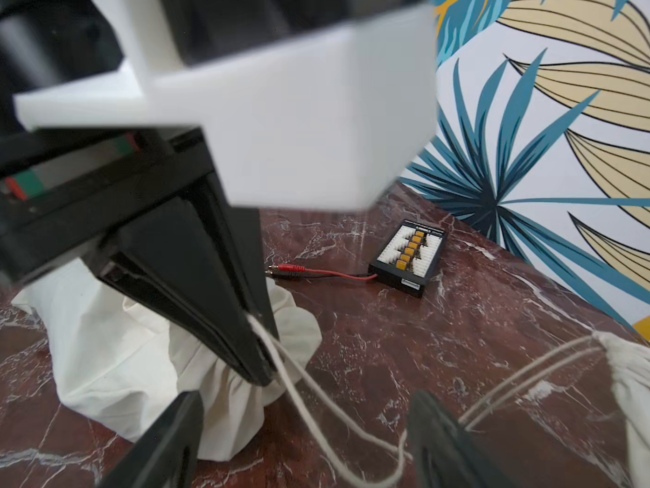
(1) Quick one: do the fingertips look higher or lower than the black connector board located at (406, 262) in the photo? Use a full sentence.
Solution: The fingertips are lower in the photo.
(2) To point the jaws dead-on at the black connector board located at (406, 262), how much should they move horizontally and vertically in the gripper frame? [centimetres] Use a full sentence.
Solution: To center the black connector board located at (406, 262) on the tool axis, the gripper moves 12.2 centimeters to the right and 11.9 centimeters down.
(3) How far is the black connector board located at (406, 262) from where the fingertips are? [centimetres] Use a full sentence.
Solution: Distance from the claw tips to the black connector board is estimated at 31.5 centimeters.
